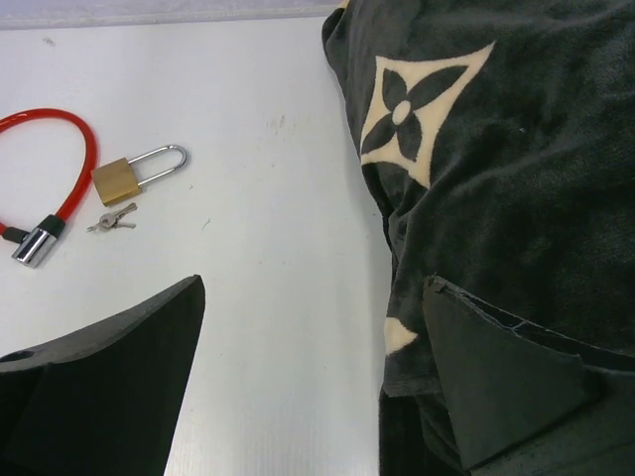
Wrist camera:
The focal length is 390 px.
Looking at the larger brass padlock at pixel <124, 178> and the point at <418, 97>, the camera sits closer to the point at <418, 97>.
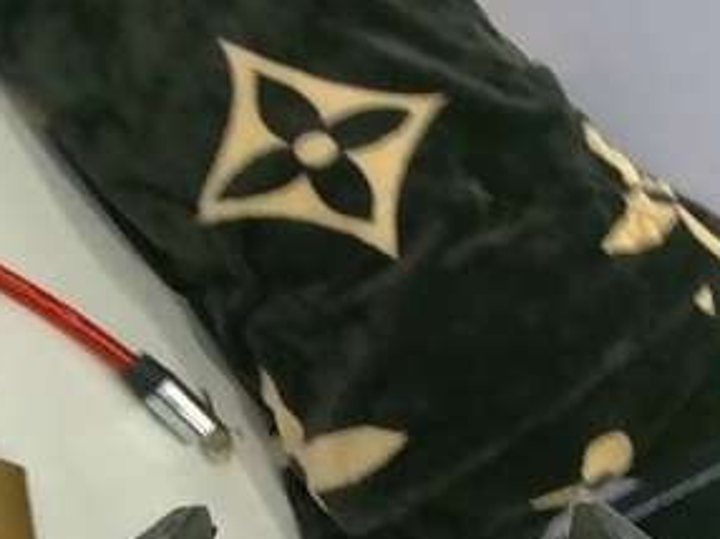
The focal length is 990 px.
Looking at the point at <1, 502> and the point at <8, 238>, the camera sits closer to the point at <1, 502>.
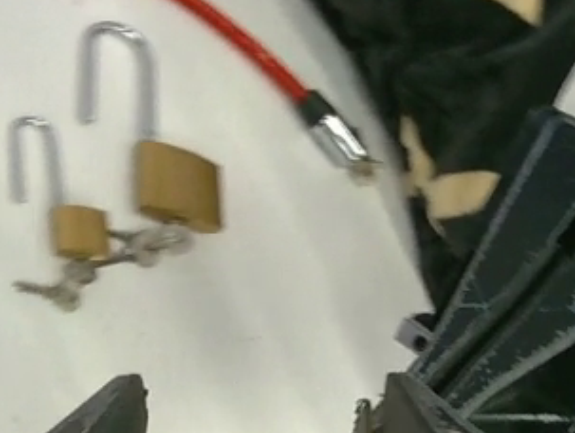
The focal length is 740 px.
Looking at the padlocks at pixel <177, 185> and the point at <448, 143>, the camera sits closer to the padlocks at pixel <177, 185>.
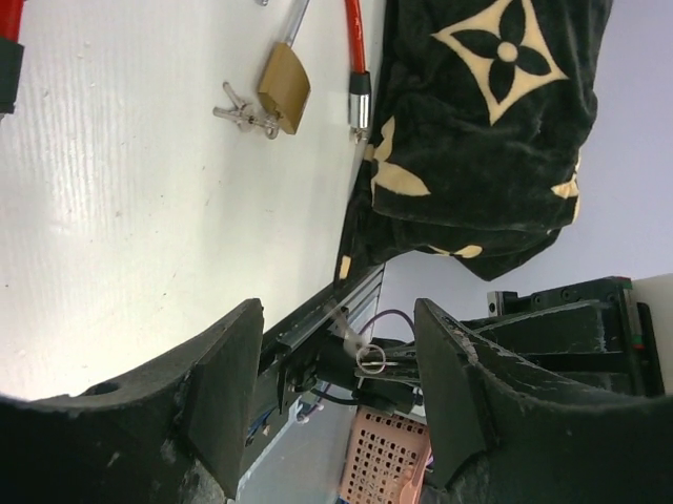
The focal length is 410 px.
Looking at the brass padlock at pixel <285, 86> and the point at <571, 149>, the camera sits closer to the brass padlock at pixel <285, 86>.
